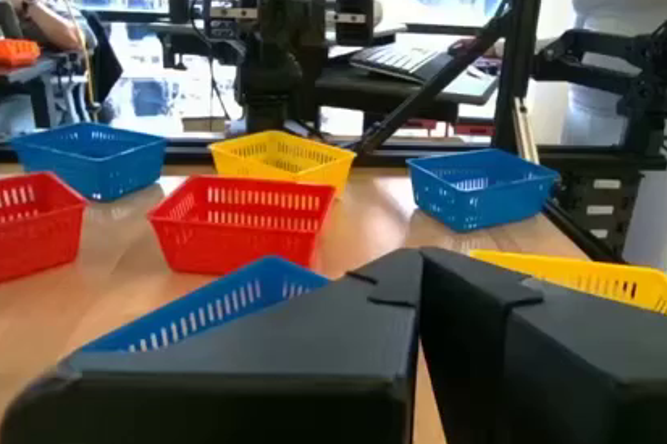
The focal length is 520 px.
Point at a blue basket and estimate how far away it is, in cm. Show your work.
Pixel: (493, 199)
Edge pixels: (415, 199), (557, 179)
Apparent span = √((557 - 415)² + (199 - 179)²) = 143 px
Physical span ≈ 17.1 cm
Distance = focal length · physical span / apparent span = 520 · 17.1 / 143 = 62.2 cm
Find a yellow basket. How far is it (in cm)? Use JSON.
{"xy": [275, 146], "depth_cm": 72.0}
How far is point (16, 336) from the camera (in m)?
0.39
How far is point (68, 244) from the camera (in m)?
0.47
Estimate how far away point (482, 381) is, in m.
0.07
